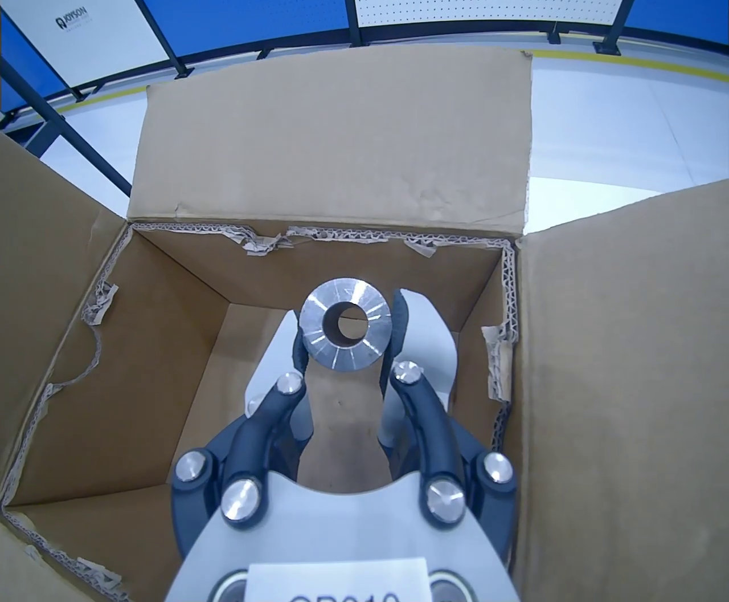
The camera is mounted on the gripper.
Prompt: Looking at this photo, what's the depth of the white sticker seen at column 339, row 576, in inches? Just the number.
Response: 2.0

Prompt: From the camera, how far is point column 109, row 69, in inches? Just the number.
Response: 80.7

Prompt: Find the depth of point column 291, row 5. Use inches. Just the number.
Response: 63.9

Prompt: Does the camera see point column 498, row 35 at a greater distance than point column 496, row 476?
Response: Yes

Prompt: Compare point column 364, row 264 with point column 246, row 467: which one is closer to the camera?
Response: point column 246, row 467

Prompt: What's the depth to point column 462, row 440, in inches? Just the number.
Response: 3.1

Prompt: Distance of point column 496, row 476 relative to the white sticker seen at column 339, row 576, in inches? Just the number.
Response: 1.7

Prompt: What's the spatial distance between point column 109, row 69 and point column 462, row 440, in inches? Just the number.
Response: 134.6

